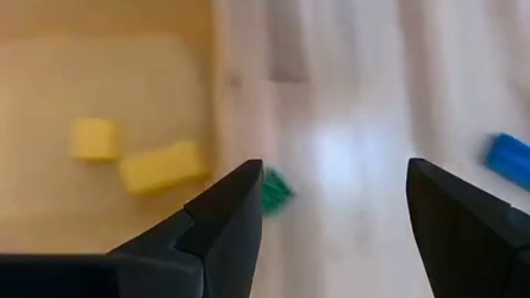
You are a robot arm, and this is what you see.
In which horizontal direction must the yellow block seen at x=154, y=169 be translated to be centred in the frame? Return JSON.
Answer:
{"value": "right"}
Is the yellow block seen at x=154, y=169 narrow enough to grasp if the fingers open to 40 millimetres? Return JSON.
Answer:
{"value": true}
